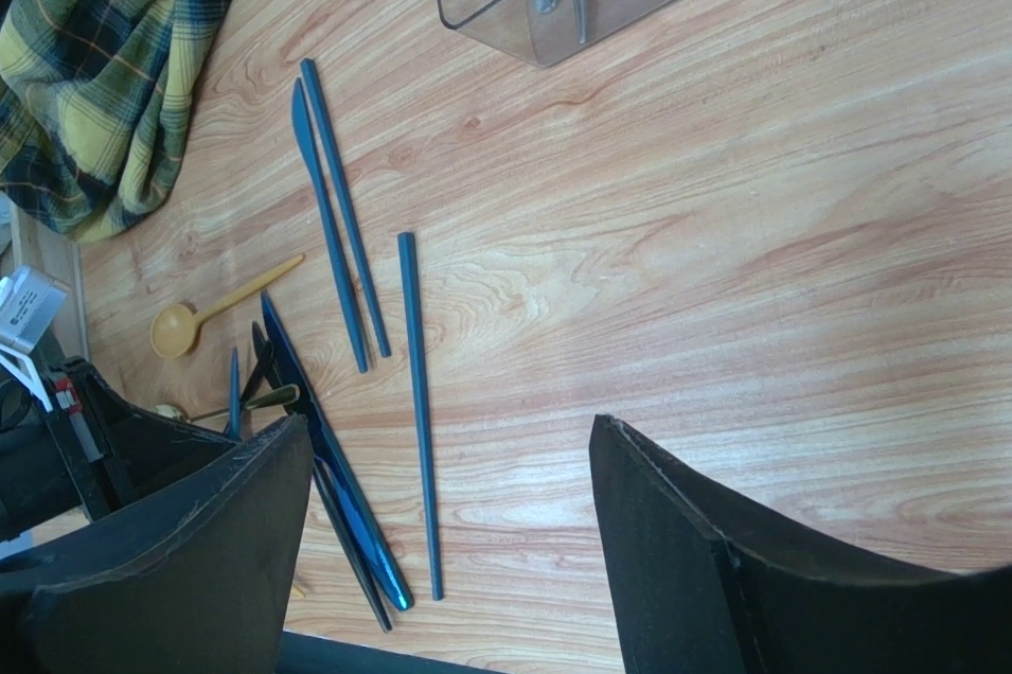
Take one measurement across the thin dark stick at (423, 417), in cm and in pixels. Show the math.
Physical size ≈ 18.8 cm
Edge pixels: (406, 232), (440, 599)
Apparent size = sqrt((440 - 406)^2 + (599 - 232)^2) = 369 px
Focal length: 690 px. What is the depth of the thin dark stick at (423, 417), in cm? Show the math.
Depth = focal length * physical size / apparent size = 690 * 18.8 / 369 = 35.2 cm
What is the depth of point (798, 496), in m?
0.235
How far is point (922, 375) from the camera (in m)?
0.210
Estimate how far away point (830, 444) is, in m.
0.228
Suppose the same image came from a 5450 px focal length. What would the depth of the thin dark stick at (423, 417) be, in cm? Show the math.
Depth = focal length * physical size / apparent size = 5450 * 18.8 / 369 = 277.7 cm
